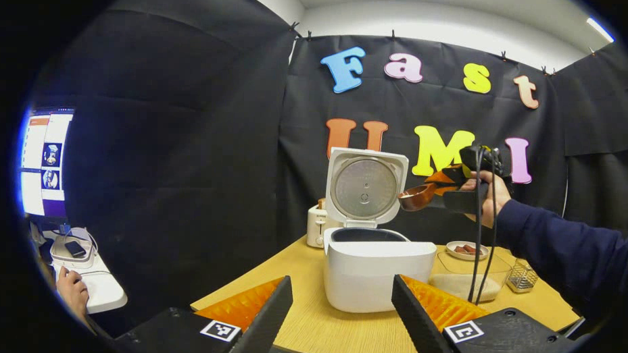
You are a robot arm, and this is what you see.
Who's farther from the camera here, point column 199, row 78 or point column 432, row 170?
Point column 432, row 170
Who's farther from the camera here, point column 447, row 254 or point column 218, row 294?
Point column 447, row 254
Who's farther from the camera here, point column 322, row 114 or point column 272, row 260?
Point column 322, row 114
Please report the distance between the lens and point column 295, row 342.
26.1 centimetres
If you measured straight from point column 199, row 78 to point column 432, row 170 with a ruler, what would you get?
118.4 centimetres
